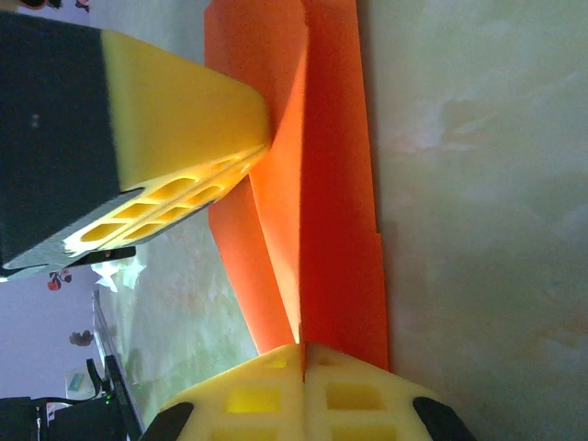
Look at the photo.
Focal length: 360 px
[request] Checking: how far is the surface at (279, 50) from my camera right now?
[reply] Maybe 9.5 centimeters.
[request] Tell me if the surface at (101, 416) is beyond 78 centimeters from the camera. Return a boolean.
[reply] false
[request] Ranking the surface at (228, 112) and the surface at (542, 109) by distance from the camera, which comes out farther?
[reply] The surface at (228, 112), it's more distant.
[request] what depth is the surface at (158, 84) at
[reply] Looks like 7.9 centimeters.
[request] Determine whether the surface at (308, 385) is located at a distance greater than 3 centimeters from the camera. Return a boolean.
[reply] true
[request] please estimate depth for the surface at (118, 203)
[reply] Approximately 8.0 centimeters.
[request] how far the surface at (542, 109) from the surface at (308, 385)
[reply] Close to 6.2 centimeters.
